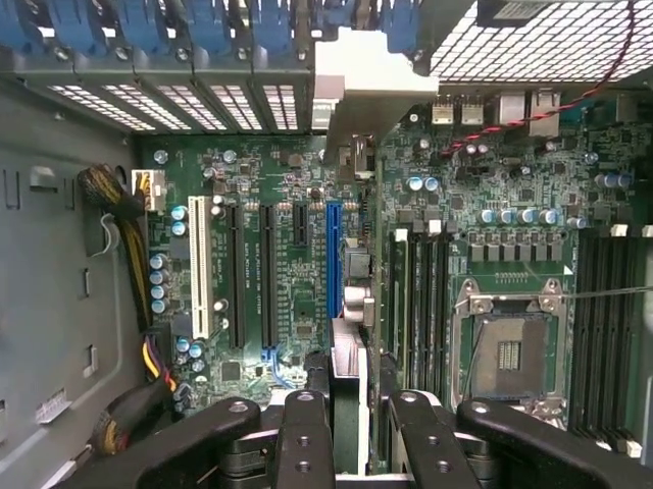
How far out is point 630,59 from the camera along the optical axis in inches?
7.13

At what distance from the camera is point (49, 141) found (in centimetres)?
16.6

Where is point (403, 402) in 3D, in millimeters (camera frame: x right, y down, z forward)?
(21, 41, 107)

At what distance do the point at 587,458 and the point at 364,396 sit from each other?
59 mm

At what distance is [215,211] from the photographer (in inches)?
9.40

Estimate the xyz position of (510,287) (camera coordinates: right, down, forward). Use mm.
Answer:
(121, 25, 261)

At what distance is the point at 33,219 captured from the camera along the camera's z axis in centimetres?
15.7

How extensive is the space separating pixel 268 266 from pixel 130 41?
15.0 cm

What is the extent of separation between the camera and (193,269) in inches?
9.41

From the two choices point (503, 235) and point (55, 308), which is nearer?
point (55, 308)

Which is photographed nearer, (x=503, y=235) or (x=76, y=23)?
(x=76, y=23)

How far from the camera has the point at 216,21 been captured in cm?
12.4

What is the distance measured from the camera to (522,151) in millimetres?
255

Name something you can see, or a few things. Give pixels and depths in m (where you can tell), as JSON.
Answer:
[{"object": "gpu", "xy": [352, 306]}, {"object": "motherboard", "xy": [274, 276], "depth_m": 0.253}]

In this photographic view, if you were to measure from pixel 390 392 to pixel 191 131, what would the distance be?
19.1 cm

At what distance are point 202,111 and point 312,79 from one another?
69 millimetres

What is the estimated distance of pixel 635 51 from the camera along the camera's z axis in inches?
6.74
